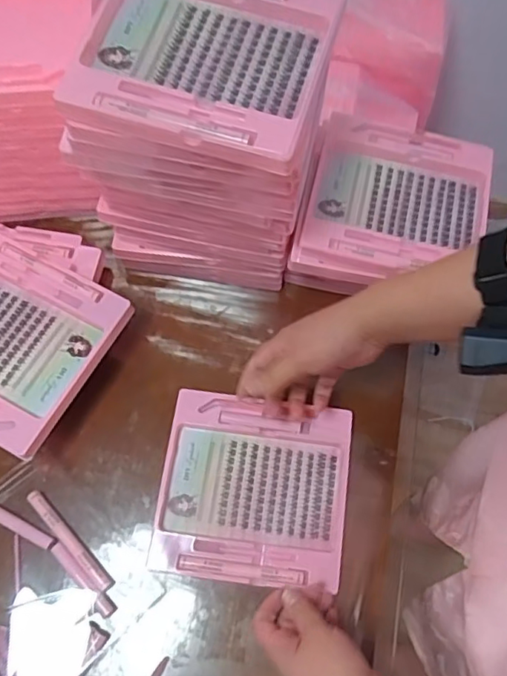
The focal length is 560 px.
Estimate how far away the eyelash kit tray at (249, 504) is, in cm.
59.0
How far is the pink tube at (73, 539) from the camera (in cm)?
56.4
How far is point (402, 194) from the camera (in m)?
0.60
